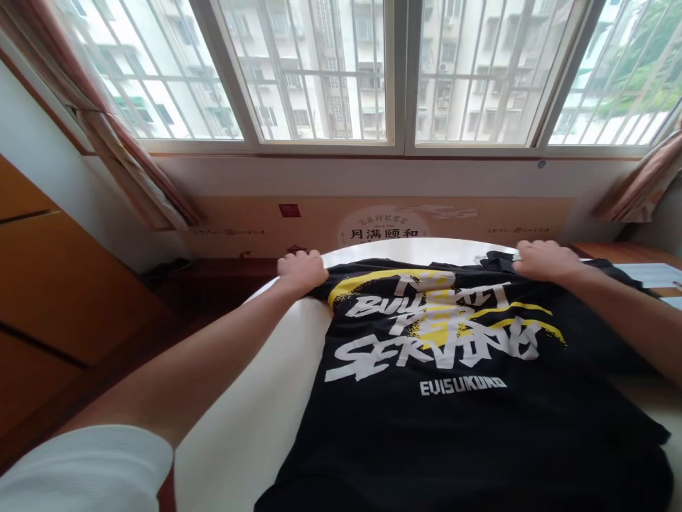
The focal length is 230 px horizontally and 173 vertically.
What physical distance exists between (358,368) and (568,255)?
37.6cm

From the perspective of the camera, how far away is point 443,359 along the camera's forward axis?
294mm

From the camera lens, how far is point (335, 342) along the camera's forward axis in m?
0.359

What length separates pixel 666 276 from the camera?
24.88 inches

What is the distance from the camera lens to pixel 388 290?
0.458 metres

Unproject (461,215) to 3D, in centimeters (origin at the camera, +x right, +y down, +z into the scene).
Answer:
(73.6, -33.2, 126.5)

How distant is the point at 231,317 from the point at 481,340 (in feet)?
1.150

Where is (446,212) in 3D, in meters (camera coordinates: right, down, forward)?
(0.636, -0.353, 1.279)

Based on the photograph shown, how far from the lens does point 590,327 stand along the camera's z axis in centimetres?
23.9

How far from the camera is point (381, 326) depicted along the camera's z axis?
373mm

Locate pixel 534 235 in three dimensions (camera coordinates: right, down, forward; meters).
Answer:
(1.303, -0.190, 1.280)

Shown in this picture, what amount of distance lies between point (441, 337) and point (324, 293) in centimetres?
24.9

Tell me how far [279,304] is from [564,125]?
88.47 inches

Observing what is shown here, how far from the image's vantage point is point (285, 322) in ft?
1.371

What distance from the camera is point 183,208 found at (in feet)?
4.758

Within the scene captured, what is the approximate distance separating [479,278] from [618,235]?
5.357 ft

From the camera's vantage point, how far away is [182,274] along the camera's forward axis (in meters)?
1.763

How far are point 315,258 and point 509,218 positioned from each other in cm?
136.7
